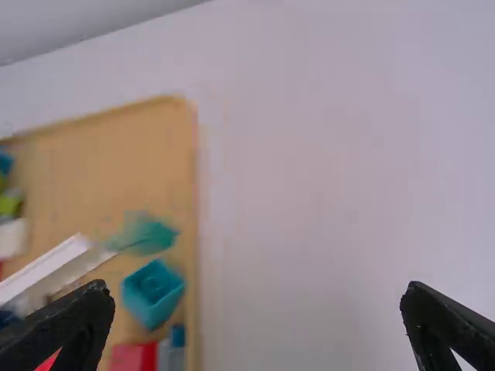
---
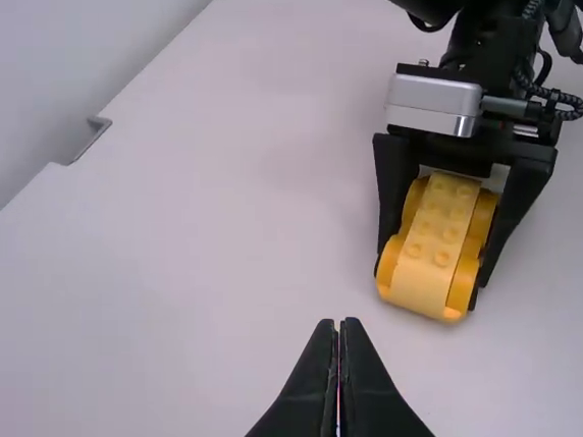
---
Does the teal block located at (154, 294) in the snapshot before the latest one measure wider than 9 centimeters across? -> No.
